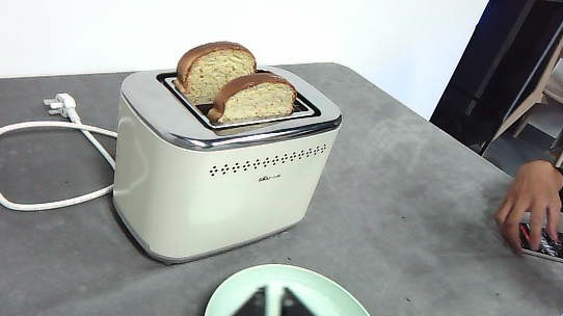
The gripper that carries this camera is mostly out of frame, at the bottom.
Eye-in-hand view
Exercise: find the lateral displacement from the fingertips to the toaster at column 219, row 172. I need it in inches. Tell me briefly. Approximately 2.2 inches left.
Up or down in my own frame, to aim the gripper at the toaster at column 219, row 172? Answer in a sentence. Shift down.
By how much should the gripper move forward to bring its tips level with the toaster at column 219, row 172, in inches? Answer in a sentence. It's 13.7 inches.
